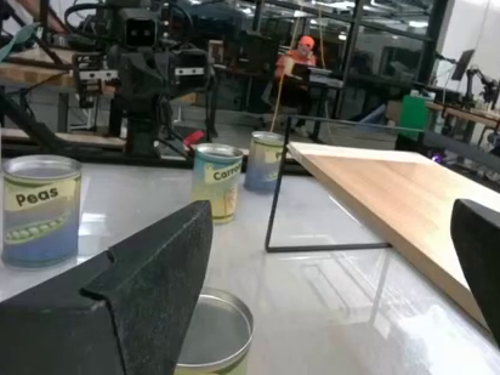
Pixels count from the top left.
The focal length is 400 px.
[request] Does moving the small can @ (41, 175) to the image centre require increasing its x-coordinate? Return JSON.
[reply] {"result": "yes"}
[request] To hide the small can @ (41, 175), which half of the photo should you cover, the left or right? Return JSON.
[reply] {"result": "left"}
